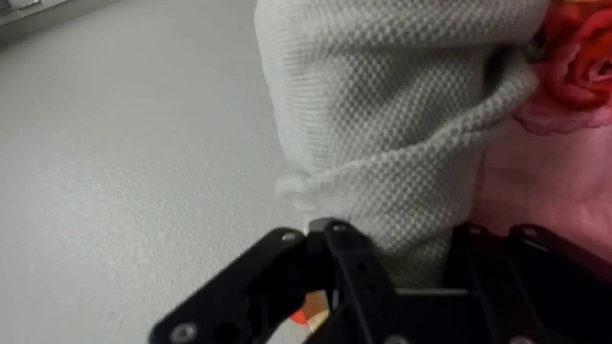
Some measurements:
What is the distance between the camera and the point at (206, 188)? Report lengths in metres.
0.583
Which is farther from the spot the photo was taken from, the point at (471, 72) or the point at (236, 26)?
point at (236, 26)
What's the spatial distance between the point at (212, 177) and the point at (241, 67)? Report lengths in metres.
0.402
what depth is the point at (213, 288) at
Report lengths in metres.
0.095
